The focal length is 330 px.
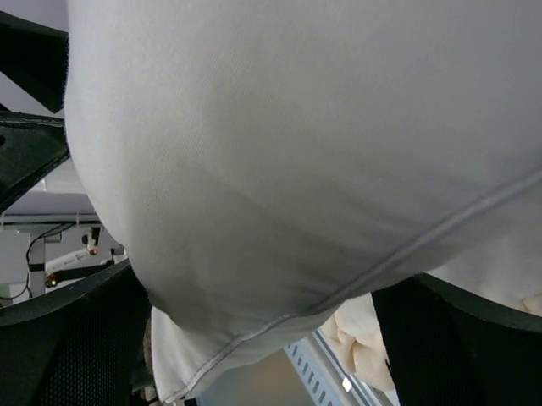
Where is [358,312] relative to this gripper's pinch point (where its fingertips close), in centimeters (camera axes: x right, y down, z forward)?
(7.6, 6.8, 12.3)

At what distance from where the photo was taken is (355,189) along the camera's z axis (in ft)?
0.217

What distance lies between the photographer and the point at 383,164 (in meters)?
0.063

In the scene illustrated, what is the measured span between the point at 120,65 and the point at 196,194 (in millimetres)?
29

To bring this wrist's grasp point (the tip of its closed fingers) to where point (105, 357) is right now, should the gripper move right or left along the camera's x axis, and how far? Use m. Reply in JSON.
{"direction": "left", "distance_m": 0.045}

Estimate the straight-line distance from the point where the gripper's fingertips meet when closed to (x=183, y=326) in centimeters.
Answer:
5.5

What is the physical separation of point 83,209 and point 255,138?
0.825 metres

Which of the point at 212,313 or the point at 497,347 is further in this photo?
the point at 212,313

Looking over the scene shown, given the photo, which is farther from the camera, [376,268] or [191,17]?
[376,268]

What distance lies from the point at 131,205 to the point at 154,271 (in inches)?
0.77

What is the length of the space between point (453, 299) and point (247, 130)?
0.070m

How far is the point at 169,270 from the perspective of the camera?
3.31 inches

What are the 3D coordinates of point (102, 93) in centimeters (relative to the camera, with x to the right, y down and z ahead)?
(-3.4, -2.3, 6.7)

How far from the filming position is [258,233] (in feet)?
0.243

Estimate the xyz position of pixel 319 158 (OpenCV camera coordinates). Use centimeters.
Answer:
(0.9, -0.9, 6.4)

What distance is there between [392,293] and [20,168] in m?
0.175

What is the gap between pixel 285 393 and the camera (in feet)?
1.240

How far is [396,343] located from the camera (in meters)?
0.114

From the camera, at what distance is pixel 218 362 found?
0.356ft

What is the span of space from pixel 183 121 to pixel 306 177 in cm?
2.6

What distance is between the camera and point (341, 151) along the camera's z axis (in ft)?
0.206

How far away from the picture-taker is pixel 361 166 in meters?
0.064

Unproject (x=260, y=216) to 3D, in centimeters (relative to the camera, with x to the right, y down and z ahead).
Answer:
(-0.2, 0.2, 7.2)

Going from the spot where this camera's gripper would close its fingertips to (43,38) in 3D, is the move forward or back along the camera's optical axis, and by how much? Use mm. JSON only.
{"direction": "forward", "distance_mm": 57}
